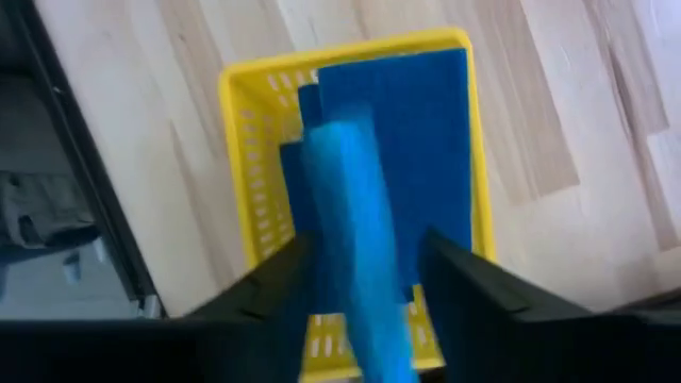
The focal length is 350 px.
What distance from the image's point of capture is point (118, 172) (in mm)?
231

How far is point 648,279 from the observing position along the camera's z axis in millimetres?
222

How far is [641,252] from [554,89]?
12.0cm

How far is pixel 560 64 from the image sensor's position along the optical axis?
0.211 m

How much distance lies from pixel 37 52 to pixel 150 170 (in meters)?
0.104

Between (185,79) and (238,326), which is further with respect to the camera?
(185,79)

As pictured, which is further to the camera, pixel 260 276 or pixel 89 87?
pixel 89 87

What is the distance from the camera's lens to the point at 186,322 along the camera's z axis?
1.39 inches

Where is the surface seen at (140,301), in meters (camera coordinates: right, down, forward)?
(-0.135, 0.077, 0.234)

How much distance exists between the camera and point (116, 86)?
22.5cm

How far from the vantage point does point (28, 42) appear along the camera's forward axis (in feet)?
0.730

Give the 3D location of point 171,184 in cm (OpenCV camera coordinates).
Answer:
(-11.2, -0.3, 23.1)

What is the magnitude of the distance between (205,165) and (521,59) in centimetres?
21.1

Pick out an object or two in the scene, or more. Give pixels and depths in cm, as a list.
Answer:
- yellow basket (239,160): 16.2 cm
- flat blue sponge (356,255): 9.8 cm

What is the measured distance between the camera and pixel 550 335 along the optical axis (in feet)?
0.156

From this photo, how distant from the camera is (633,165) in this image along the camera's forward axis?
8.47 inches

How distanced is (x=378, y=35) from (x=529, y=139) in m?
0.115

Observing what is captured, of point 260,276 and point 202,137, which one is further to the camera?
point 202,137
